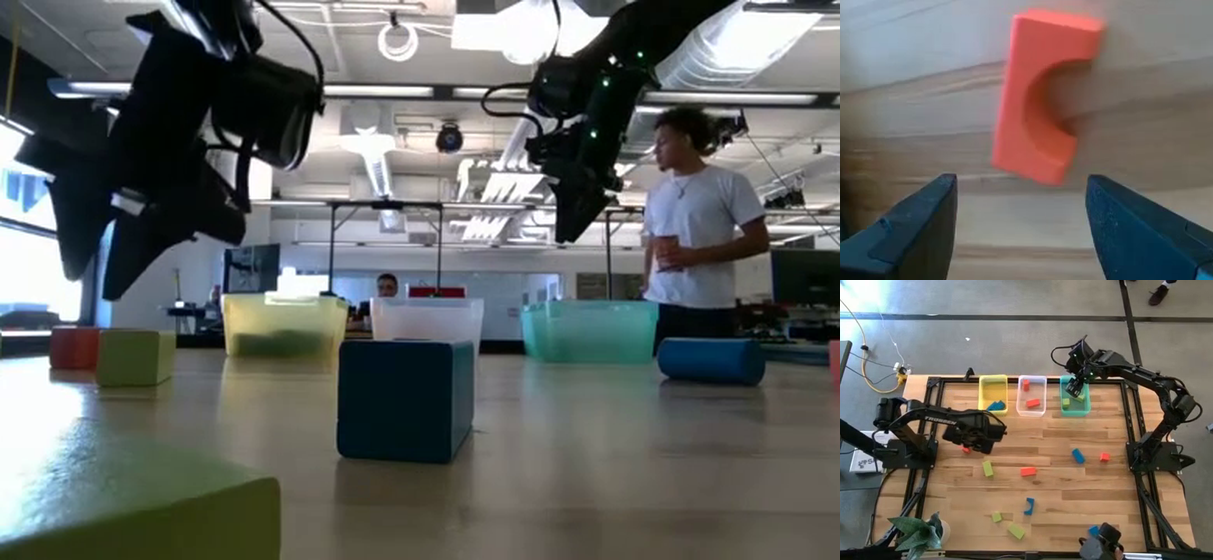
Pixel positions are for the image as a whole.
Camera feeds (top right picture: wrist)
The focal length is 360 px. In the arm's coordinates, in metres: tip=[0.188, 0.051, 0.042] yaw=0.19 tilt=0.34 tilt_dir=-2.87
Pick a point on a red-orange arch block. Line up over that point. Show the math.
Red-orange arch block: pixel (1040, 94)
Spot straight below the gripper: (1059, 132)
Offset right in the picture ≈ -0.009 m
Offset up in the picture ≈ 0.015 m
Picture right, in the arm's axes = (cos(yaw), sin(yaw)) = (cos(0.19), sin(0.19)) = (0.982, 0.189)
Picture up, in the arm's axes = (-sin(yaw), cos(yaw)) = (-0.189, 0.982)
Move = offset right · picture right + offset up · picture up = -0.009 · (0.982, 0.189) + 0.015 · (-0.189, 0.982) = (-0.012, 0.013) m
Target = tip + move = (0.188, 0.051) + (-0.012, 0.013) = (0.176, 0.064) m
Length of the move = √((-0.012)² + 0.013²) = 0.018 m
Lined up before moving (within 0.02 m)? 0.018 < 0.02, so yes
